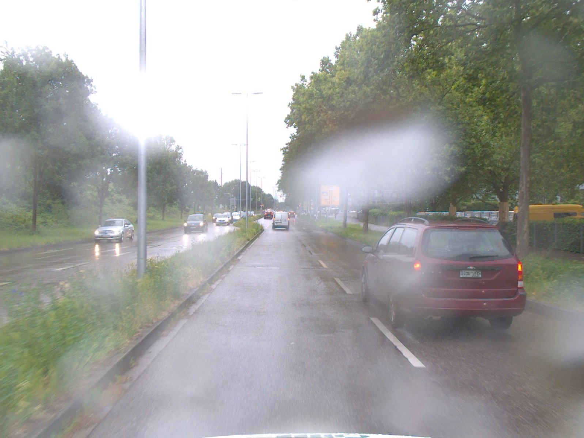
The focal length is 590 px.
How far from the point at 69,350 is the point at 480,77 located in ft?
53.8

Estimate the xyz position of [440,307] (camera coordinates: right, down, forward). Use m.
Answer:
(1.76, 1.01, 7.00)

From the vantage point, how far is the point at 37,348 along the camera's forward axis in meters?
5.09

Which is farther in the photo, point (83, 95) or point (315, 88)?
point (83, 95)

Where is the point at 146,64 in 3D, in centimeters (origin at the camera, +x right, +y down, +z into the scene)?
(-264, -267, 1068)

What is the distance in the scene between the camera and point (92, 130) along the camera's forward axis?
40.0m

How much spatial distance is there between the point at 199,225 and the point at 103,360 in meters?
49.0

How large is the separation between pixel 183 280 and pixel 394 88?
84.3 feet

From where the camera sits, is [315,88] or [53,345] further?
[315,88]

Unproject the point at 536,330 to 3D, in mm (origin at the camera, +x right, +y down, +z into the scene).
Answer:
(3015, 1317, 7290)

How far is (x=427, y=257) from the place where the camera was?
720 cm

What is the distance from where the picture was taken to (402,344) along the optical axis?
282 inches

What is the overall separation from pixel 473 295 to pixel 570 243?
23.6 metres

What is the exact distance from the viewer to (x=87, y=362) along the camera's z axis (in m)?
4.82

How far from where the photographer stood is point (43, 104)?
37422 mm

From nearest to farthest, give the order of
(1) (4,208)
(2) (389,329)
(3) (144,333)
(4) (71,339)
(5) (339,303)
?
(4) (71,339) < (3) (144,333) < (2) (389,329) < (5) (339,303) < (1) (4,208)

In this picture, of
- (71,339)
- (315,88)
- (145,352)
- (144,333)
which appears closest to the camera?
(71,339)

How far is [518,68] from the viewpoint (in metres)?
14.9

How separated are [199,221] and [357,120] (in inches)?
1156

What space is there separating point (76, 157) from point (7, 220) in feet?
29.8

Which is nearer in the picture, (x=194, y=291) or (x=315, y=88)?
(x=194, y=291)

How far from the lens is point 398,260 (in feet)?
24.2

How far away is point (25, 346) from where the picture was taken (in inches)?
184
